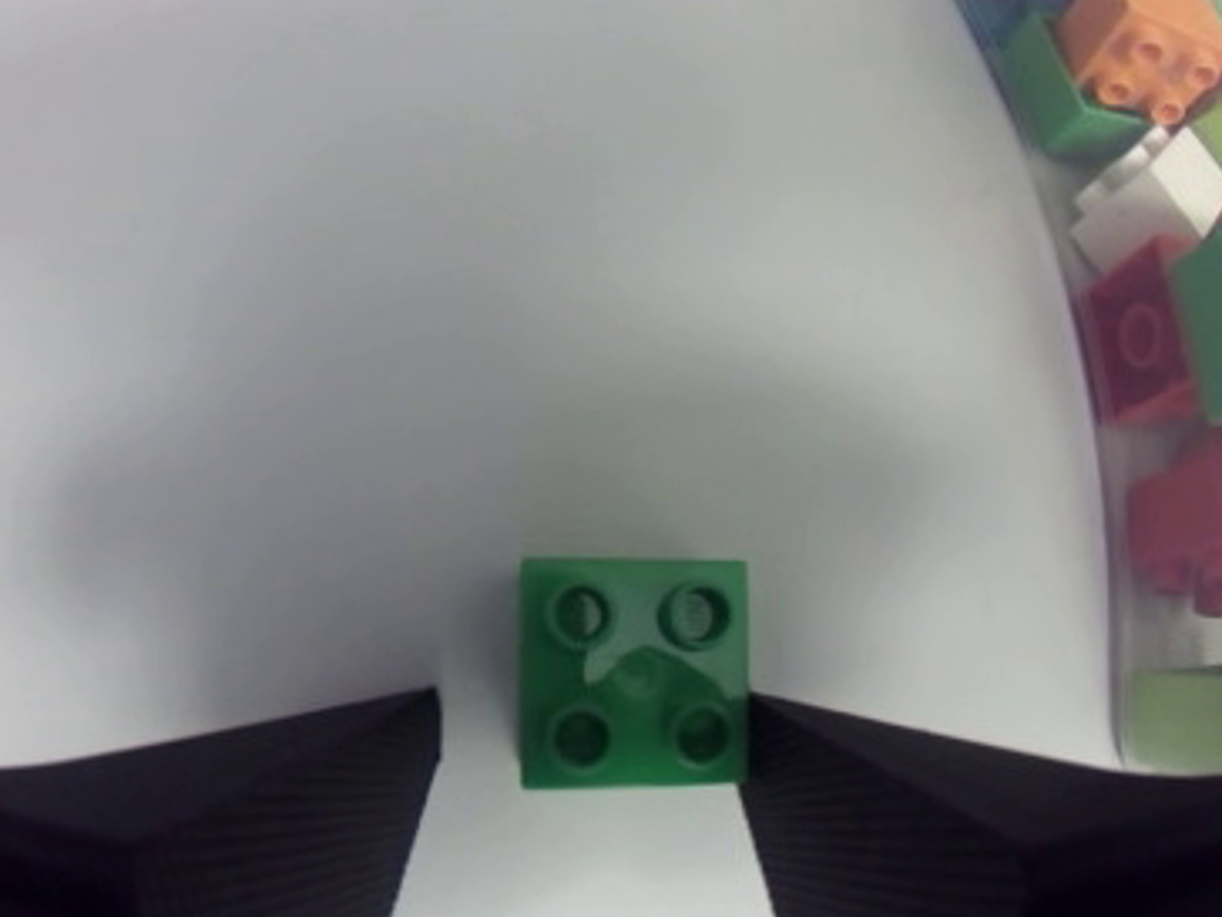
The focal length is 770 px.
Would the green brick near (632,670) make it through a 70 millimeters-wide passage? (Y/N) Y
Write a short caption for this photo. Green toy brick between gripper fingers
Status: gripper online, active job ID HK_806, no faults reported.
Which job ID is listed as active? The active job ID is HK_806.
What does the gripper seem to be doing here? It seems to be picking up or putting down a toy building brick.
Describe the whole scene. A green toy brick with four studs sits between two dark gripper fingers over a plain pale surface. Along the right edge is a group of other toy bricks in colours such as orange, white, red and green, which look to be in a clear container.
